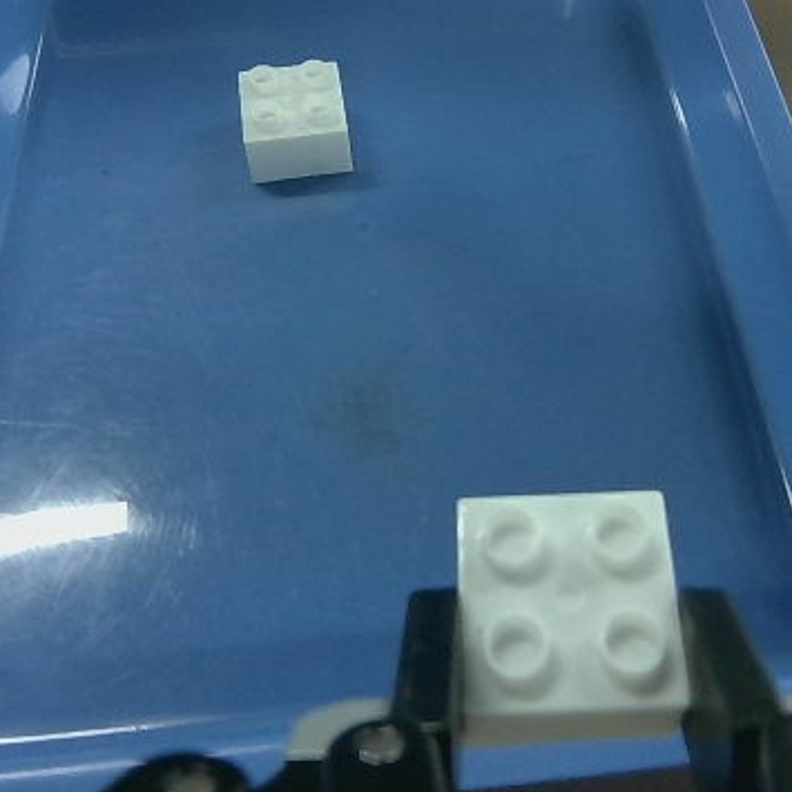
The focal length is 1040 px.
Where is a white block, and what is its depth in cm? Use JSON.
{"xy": [570, 628], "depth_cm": 14.6}
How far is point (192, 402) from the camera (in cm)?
28.4
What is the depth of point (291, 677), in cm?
24.4
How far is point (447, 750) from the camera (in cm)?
12.1
